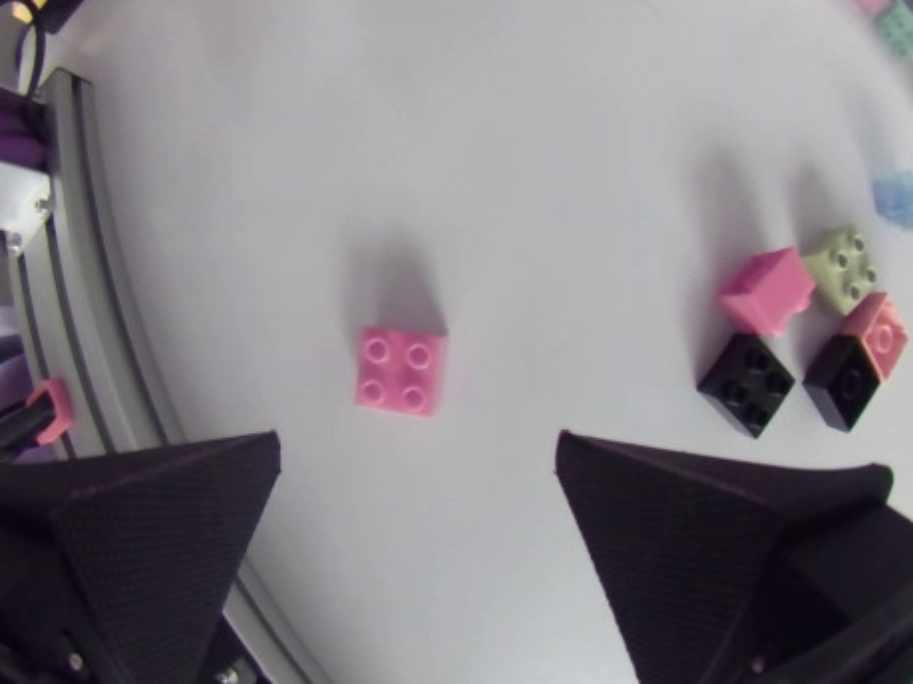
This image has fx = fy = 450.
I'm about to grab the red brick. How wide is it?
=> 1.3 in
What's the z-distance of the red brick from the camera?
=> 6.7 in
